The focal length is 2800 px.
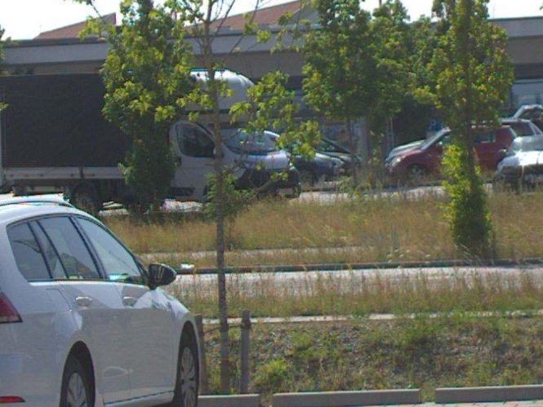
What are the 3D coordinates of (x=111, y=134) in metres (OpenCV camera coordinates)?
(-3.64, -1.57, 63.47)

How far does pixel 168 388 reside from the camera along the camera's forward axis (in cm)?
1673

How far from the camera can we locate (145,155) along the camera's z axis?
59.9m

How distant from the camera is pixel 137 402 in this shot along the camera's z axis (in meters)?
16.0

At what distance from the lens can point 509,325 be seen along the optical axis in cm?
2692

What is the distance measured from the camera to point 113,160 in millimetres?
63462

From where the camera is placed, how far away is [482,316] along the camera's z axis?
27.0m

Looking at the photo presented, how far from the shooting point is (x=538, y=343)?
2631cm

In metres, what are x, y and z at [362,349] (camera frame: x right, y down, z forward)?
(0.87, 1.38, 26.72)

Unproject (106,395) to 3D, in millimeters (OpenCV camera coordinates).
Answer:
(-904, 1048, 15285)

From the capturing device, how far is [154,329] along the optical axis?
16.3m

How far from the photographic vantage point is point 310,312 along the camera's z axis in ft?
91.1
